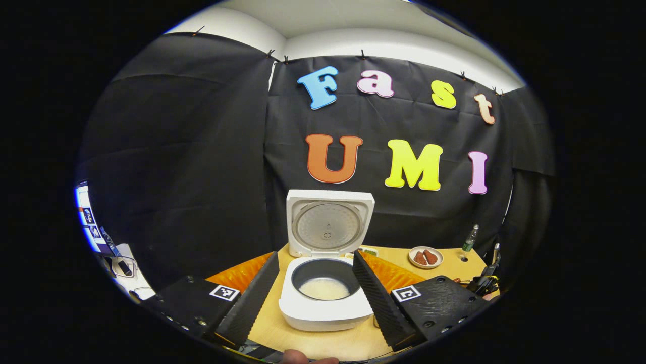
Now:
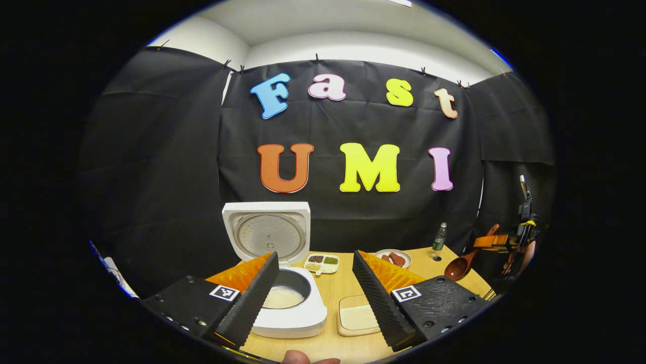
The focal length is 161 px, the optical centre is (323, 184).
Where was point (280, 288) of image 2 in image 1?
[327, 279]
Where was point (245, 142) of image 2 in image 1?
[293, 130]
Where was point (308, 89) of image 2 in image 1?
[357, 83]
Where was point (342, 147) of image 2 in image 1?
[390, 143]
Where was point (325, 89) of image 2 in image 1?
[373, 85]
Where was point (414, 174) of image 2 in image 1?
[454, 175]
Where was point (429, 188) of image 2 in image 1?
[466, 190]
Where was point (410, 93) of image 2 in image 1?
[453, 96]
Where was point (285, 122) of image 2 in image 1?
[334, 114]
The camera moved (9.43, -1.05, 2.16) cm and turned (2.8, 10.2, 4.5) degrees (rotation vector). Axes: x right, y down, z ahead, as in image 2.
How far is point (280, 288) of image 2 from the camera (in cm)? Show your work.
Match in image 1: (327, 279)
Lens distortion: too large to triangulate
Depth: about 41.5 cm
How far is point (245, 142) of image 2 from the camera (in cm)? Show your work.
Match in image 1: (293, 130)
Lens distortion: too large to triangulate
Depth: about 80.9 cm
